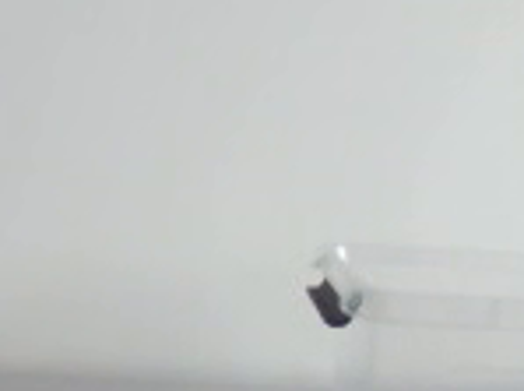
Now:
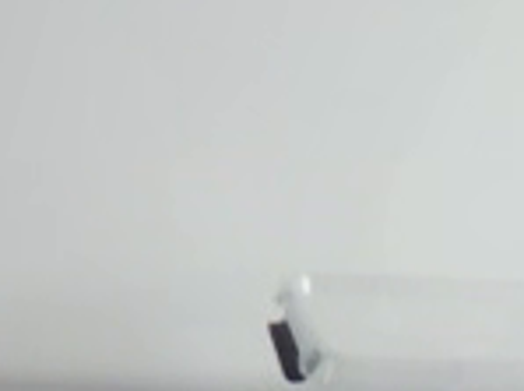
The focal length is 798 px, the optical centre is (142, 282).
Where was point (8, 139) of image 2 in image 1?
[44, 129]
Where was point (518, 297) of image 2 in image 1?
out of view
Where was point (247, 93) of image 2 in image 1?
[280, 87]
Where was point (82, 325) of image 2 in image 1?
[114, 317]
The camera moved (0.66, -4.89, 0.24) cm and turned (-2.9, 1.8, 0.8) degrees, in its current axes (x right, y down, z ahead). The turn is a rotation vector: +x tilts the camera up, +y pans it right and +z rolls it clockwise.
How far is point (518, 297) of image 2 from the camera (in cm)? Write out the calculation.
Match in image 1: out of view, so can't triangulate
Depth ≈ 53.7 cm
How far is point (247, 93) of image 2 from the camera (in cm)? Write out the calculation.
Match in image 1: (280, 87)
Lens distortion: too large to triangulate
Depth ≈ 75.4 cm
